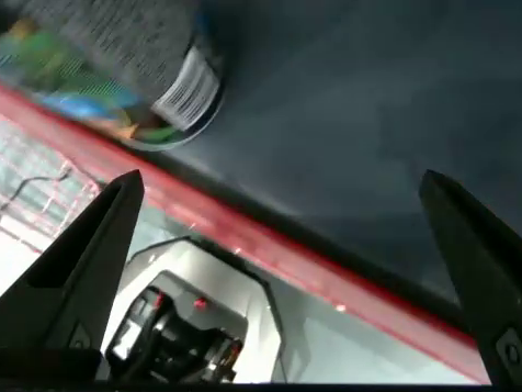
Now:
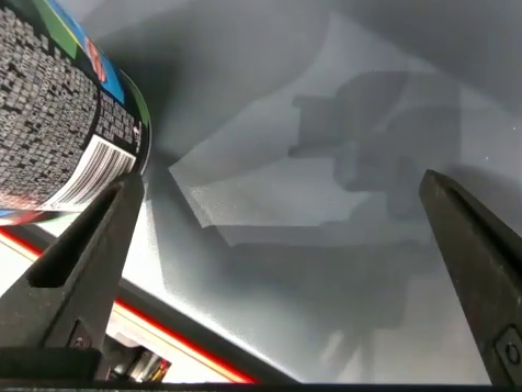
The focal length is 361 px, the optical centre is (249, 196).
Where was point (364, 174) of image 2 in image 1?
[368, 62]
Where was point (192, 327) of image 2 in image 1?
[228, 198]
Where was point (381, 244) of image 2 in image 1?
[385, 119]
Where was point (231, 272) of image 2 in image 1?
[258, 150]
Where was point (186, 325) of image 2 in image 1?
[224, 196]
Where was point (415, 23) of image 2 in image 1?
out of view
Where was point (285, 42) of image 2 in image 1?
out of view
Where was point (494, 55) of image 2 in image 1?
out of view
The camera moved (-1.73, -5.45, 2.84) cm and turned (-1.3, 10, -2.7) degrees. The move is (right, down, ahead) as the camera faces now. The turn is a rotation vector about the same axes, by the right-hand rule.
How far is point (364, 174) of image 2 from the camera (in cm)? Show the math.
Match in image 1: (368, 62)
Lens distortion: small
Corrected for the turn = (368, 62) rotated by (1.3, -10, 2.7) degrees = (308, 63)
Shift in y = 63 - 174 = -111 px
Pixels from centre = 63 - 196 = -133 px
Depth = (focal length × move down - pixels from centre × move ahead) / shift = (361 × (-5.45) - (-133) × 2.84) / (-111) = (-1967.45 - (-377.72)) / (-111) = -1589.73 / (-111) = 14.3 cm
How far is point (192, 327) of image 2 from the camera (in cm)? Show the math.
Match in image 1: (228, 198)
Lens distortion: small
Corrected for the turn = (228, 198) rotated by (1.3, -10, 2.7) degrees = (164, 187)
Shift in y = 187 - 327 = -140 px
Pixels from centre = 187 - 196 = -9 px
Depth = (focal length × move down - pixels from centre × move ahead) / shift = (361 × (-5.45) - (-9) × 2.84) / (-140) = (-1967.45 - (-25.56)) / (-140) = -1941.89 / (-140) = 13.9 cm
